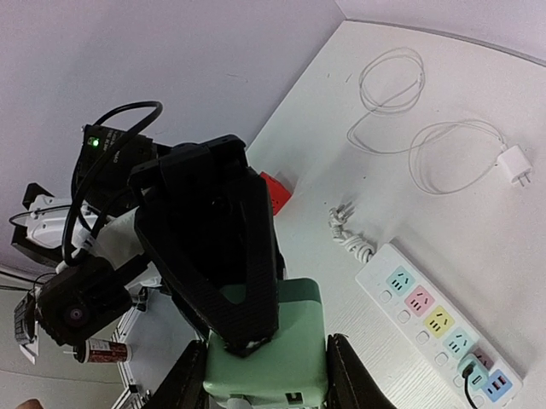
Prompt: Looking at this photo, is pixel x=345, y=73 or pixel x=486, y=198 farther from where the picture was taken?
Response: Pixel x=345, y=73.

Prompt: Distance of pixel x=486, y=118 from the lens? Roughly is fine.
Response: Approx. 38 centimetres.

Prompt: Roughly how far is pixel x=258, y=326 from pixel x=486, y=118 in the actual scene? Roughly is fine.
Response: Approx. 51 centimetres.

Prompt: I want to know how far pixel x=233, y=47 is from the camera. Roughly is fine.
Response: Approx. 61 centimetres.

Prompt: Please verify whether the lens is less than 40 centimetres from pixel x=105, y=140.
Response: Yes.

